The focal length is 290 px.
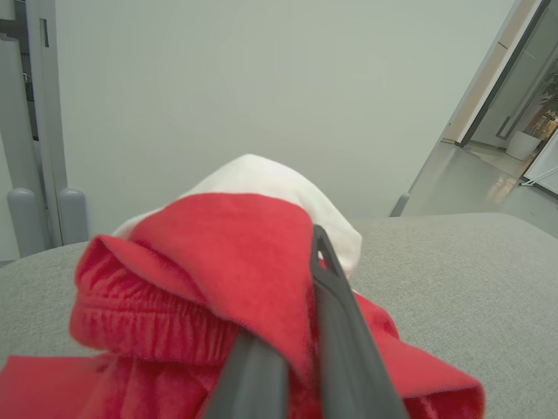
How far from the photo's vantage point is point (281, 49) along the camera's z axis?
0.52 m

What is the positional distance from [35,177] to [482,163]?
3991 millimetres

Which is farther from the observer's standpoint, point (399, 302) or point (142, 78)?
point (142, 78)

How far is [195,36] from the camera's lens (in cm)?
45.8

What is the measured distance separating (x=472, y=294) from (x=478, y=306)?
0.067 ft

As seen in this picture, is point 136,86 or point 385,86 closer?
point 136,86

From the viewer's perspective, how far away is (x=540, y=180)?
2809mm

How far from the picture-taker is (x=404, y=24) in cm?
59.6

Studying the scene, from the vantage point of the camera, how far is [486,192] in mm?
2355

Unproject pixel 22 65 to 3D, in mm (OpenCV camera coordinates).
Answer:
(-357, -200, 395)

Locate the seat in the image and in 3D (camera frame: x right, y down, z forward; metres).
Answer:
(503,291), at (0.316, 0.116, 0.380)

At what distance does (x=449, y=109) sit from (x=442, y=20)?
10.60 inches

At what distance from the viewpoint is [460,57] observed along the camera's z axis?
0.72 metres

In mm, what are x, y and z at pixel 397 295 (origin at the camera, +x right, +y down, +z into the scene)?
(132, 97, 311)

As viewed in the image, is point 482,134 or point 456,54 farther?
point 482,134

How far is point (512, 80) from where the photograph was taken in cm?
328.8

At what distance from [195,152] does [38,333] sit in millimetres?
418

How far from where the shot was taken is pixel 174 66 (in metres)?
0.47

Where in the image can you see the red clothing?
(195, 273)
